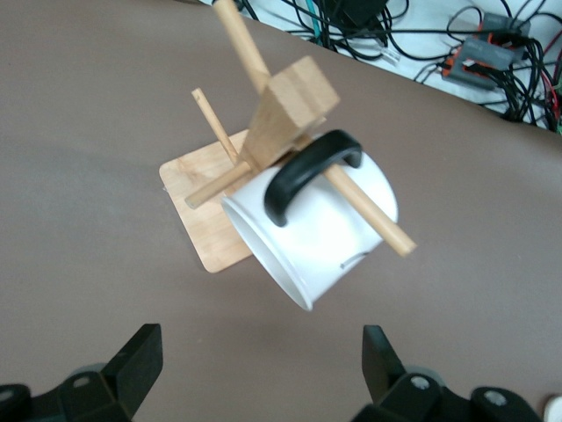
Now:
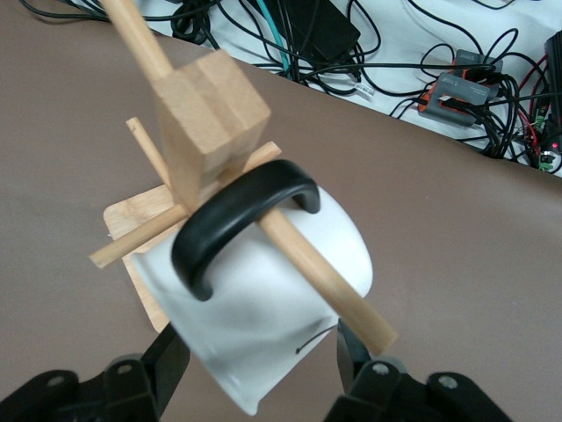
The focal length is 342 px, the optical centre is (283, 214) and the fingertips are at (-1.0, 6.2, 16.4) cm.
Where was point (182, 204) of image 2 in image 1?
[249, 161]
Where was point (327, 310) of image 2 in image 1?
[366, 237]
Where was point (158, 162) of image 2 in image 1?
[217, 126]
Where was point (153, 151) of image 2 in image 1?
[213, 117]
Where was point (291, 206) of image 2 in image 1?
[342, 162]
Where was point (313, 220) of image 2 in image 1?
[357, 172]
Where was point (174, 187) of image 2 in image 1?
[247, 148]
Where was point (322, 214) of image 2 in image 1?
[363, 168]
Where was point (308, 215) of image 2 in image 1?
[353, 169]
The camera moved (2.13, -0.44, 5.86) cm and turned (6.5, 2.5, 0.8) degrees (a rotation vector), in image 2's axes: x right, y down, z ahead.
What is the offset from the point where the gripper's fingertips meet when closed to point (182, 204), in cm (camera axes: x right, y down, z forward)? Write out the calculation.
Match in image 1: (249, 161)
Lens distortion: small
Corrected for the turn = (249, 161) rotated by (-6.5, -2.5, -0.8) degrees = (234, 201)
Disparity in x = 234 − 182 = 52 px
Pixels from centre = 234 − 283 = -49 px
Depth = (focal length × move right − pixels from centre × move ahead) / disparity = (342 × 2.13 − (-49) × 5.86) / 52 = (728.46 − (-287.14)) / 52 = 1015.6 / 52 = 19.5 cm
Right of the camera = (x − centre x) × depth / focal length = (182 − 283) × 19.5 / 342 = -5.8 cm
Down from the camera = (y − centre y) × depth / focal length = (204 − 214) × 19.5 / 342 = -0.6 cm
From the fingertips = (right, down, depth) − fingertips = (-5.8, -0.6, 19.5) − (-1.0, 6.2, 16.4) = (-4.8, -6.8, 3.1) cm
Between the fingers? no
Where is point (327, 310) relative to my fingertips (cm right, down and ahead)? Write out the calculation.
Match in image 1: (366, 237)
Lens distortion: small
Corrected for the turn = (366, 237) rotated by (-6.5, -2.5, -0.8) degrees = (352, 275)
Disparity in y = 275 − 310 = -35 px
Pixels from centre = 275 − 214 = 61 px
Depth = (focal length × move down − pixels from centre × move ahead) / disparity = (342 × (-0.44) − 61 × 5.86) / (-35) = (-150.48 − 357.46) / (-35) = -507.94 / (-35) = 14.5 cm
Right of the camera = (x − centre x) × depth / focal length = (327 − 283) × 14.5 / 342 = 1.9 cm
Down from the camera = (y − centre y) × depth / focal length = (310 − 214) × 14.5 / 342 = 4.1 cm
From the fingertips = (right, down, depth) − fingertips = (1.9, 4.1, 14.5) − (-1.0, 6.2, 16.4) = (2.9, -2.1, -1.9) cm
Between the fingers? no
